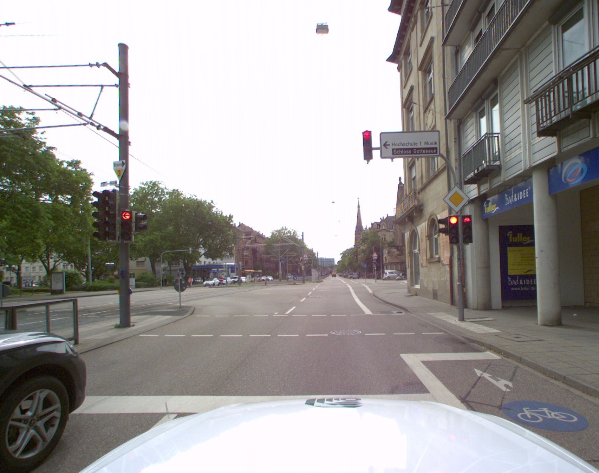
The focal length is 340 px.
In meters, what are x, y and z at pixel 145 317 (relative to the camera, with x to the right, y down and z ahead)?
(-5.24, 2.78, 11.98)

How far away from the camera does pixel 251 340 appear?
7.43m

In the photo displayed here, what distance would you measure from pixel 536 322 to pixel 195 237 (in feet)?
222

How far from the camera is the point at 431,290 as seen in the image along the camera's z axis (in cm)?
1587

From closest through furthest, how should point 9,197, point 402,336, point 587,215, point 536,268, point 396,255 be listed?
point 402,336 → point 536,268 → point 587,215 → point 9,197 → point 396,255

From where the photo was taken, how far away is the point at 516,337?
6.49m

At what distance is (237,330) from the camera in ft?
29.3

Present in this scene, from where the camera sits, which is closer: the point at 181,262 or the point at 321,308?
the point at 321,308

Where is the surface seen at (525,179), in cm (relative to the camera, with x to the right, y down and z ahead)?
(686, -170, 996)

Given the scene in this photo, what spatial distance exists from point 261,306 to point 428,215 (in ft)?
30.0

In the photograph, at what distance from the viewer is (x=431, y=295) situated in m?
15.9

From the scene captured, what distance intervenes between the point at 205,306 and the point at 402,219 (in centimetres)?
1246

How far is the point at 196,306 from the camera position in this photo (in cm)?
1677

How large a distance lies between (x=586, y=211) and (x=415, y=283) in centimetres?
1022

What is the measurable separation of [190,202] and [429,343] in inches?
2643

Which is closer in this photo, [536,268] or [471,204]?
[536,268]

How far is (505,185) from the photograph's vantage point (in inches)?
418

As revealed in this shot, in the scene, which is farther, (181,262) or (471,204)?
(181,262)

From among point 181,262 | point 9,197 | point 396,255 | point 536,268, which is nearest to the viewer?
point 536,268

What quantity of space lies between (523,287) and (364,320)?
6.20 meters

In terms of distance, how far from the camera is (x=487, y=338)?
21.5 ft

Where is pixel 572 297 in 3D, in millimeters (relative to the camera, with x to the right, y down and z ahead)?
(9691, 2126, 11173)

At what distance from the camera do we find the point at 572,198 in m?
11.5
